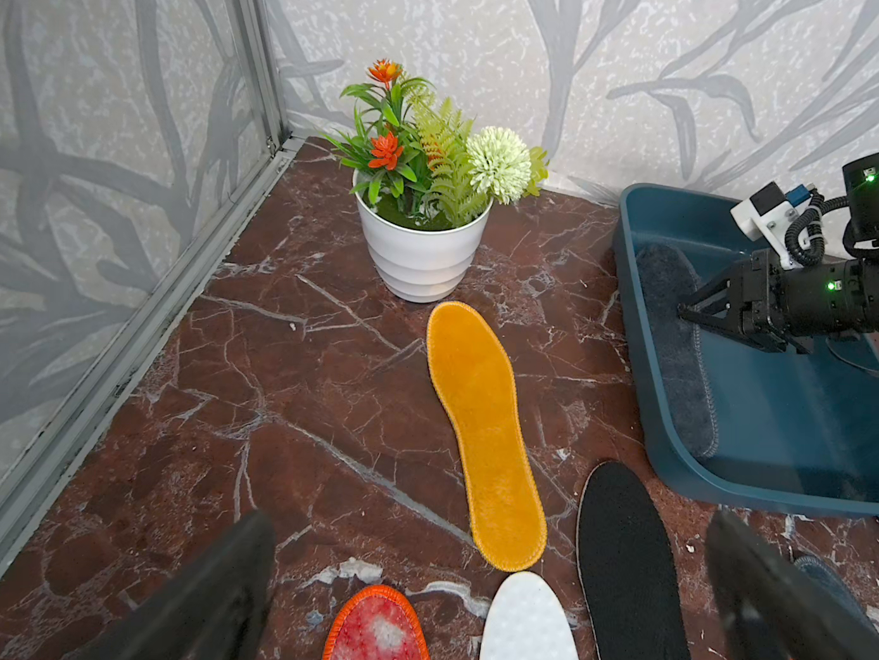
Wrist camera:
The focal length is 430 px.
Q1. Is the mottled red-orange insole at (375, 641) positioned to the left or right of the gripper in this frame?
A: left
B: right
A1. A: left

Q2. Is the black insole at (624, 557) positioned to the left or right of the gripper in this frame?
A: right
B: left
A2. A: right

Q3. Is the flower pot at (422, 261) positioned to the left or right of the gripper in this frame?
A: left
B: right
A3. A: left

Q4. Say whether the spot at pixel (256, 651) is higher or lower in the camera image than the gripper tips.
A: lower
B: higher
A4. A: lower

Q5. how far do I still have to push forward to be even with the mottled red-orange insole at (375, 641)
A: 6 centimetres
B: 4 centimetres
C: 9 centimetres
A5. C: 9 centimetres

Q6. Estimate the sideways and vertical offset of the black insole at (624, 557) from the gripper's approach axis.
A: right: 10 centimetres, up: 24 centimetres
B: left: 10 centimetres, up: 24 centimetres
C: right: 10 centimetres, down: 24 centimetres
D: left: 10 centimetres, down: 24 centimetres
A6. C: right: 10 centimetres, down: 24 centimetres

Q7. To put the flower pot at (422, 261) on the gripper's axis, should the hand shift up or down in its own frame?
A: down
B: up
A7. A: down

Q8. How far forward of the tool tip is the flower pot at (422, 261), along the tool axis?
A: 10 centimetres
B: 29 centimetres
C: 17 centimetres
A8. B: 29 centimetres

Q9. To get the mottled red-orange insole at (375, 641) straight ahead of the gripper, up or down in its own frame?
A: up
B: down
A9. B: down

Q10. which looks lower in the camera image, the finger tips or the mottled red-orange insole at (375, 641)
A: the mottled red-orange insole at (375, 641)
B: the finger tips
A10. A: the mottled red-orange insole at (375, 641)

